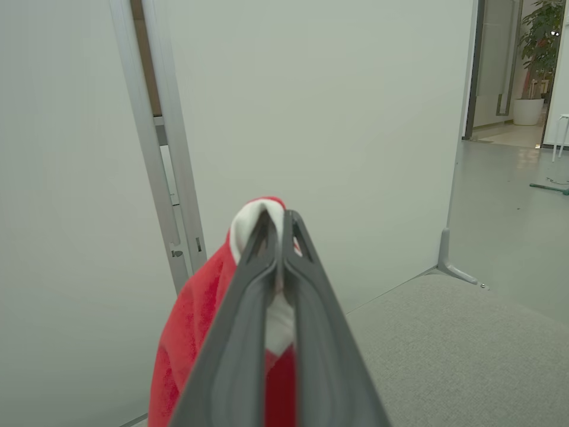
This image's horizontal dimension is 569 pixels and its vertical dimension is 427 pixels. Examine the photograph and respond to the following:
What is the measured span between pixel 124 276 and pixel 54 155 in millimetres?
268

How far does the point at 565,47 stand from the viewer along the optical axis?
271.1 cm

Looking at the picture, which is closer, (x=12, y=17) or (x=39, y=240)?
(x=12, y=17)

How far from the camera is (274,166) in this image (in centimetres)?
68.7

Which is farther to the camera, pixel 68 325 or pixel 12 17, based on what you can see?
pixel 68 325

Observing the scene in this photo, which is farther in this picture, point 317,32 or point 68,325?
point 317,32

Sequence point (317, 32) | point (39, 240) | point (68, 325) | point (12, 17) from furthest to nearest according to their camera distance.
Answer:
1. point (317, 32)
2. point (68, 325)
3. point (39, 240)
4. point (12, 17)

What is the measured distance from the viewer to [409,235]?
41.61 inches

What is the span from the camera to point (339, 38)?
2.208 ft

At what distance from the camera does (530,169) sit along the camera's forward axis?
109.77 inches

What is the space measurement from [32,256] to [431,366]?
0.696 m

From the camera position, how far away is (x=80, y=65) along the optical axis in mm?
445

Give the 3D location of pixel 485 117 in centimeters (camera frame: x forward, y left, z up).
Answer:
(394.4, -272.6, 130.8)

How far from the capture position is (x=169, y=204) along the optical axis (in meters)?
0.595

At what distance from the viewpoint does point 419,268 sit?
115.7 cm

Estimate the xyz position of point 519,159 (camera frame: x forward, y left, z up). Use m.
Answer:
(3.119, -2.506, 0.580)

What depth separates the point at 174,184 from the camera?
23.18 inches

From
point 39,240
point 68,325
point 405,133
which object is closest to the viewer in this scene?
point 39,240

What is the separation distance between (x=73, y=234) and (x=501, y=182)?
310.7 centimetres

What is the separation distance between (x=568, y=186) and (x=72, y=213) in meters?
3.228

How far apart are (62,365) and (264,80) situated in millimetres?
732

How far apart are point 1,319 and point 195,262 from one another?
365 mm

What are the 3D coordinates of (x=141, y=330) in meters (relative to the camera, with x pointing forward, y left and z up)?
(0.643, 0.321, -0.265)
